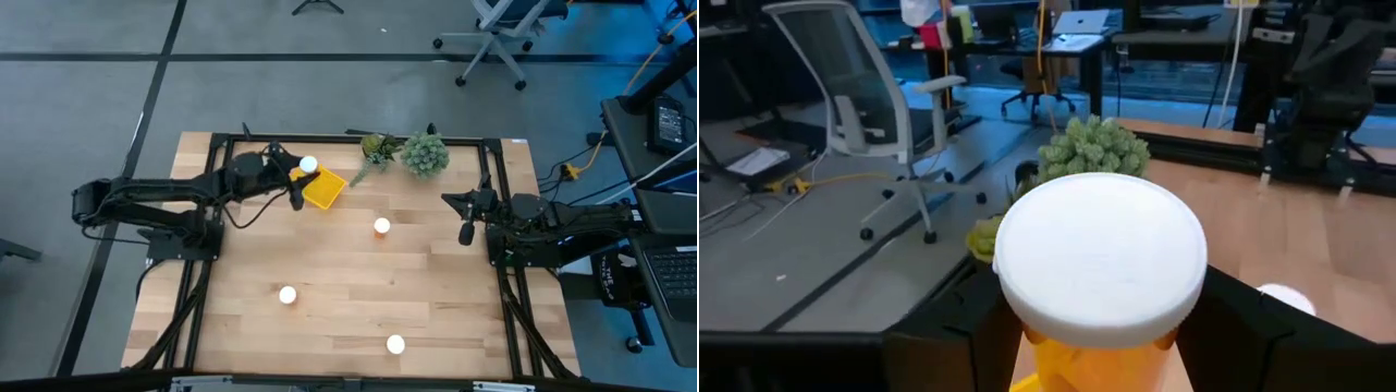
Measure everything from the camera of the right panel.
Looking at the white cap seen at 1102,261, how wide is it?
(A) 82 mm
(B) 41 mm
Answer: (B)
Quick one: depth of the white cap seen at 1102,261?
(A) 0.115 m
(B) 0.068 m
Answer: (B)
